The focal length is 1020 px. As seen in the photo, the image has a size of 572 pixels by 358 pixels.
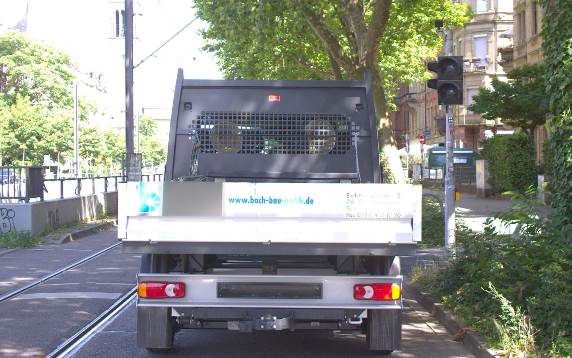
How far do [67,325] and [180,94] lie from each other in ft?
8.11

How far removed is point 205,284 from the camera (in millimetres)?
7209

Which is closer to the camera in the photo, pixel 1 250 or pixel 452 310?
pixel 452 310

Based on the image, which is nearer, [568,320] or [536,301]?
[568,320]

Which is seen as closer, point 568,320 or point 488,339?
point 568,320

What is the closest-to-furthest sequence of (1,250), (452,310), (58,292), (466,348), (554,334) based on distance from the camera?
(554,334), (466,348), (452,310), (58,292), (1,250)

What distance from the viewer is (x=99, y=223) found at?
24.8 meters

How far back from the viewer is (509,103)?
40.3m

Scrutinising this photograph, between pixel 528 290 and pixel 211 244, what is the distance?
137 inches

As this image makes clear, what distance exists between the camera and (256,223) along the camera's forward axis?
6.81 meters

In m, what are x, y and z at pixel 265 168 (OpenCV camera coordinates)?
(-0.17, -0.06, 9.25)

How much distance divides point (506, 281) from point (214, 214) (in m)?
3.99

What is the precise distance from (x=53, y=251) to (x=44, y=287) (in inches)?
209

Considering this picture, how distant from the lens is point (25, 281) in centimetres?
1354

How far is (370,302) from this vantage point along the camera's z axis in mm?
7252

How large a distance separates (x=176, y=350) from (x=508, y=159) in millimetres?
32510

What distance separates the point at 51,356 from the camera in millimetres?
8112

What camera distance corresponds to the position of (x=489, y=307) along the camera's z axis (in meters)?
9.66

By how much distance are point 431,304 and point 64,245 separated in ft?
33.6

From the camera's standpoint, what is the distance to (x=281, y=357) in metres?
8.04

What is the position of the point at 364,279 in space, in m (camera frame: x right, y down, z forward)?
(0.59, 0.76, 7.44)

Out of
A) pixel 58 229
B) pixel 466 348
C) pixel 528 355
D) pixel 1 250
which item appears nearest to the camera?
pixel 528 355

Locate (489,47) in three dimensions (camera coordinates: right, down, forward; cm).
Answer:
(1581, -978, 7854)
